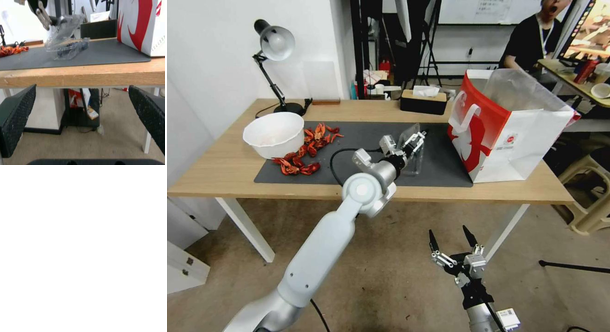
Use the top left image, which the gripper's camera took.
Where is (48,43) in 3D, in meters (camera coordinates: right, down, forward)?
(-0.099, -0.086, 0.319)

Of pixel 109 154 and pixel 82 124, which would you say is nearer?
pixel 109 154

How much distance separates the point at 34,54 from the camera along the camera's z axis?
49.1 cm

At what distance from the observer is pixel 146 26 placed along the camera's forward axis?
28.1 cm

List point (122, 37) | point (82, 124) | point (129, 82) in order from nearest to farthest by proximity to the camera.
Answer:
1. point (129, 82)
2. point (122, 37)
3. point (82, 124)

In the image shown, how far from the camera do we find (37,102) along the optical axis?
44.12 inches

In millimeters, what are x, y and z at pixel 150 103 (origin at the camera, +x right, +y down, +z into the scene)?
(53, 12, 91)

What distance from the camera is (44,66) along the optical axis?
0.306 m

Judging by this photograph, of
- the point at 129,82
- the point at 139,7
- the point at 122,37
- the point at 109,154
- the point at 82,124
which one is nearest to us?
the point at 129,82

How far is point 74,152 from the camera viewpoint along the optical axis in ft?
3.270

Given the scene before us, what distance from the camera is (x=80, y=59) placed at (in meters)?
0.325

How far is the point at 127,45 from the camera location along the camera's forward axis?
1.383ft

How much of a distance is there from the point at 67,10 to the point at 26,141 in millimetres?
1260

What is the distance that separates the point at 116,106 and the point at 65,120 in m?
0.697

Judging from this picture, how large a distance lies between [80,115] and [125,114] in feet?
1.761

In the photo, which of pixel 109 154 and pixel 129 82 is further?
pixel 109 154

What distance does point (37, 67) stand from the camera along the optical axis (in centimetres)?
30.0

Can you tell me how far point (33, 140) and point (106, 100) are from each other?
1.026 metres

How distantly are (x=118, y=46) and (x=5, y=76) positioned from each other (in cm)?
38.7

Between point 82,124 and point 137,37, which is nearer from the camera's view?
point 137,37

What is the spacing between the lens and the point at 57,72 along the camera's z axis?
0.258 metres

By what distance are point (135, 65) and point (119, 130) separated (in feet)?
3.434

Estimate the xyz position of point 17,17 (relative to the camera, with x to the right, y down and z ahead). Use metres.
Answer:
(-0.542, -0.409, 0.878)
